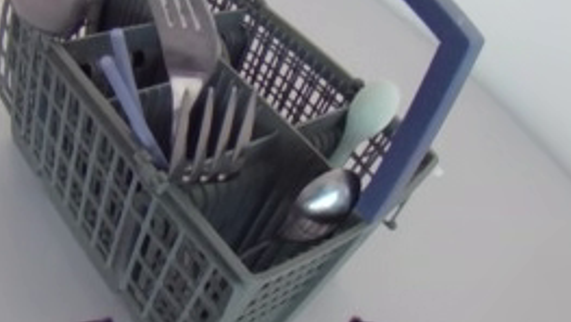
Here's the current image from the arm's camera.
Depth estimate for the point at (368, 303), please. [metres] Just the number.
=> 0.331
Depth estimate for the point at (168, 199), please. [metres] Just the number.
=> 0.180
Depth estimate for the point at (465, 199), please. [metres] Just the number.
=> 0.469
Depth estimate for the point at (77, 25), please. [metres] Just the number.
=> 0.191
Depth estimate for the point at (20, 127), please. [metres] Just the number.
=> 0.276
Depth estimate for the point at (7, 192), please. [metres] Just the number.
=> 0.279
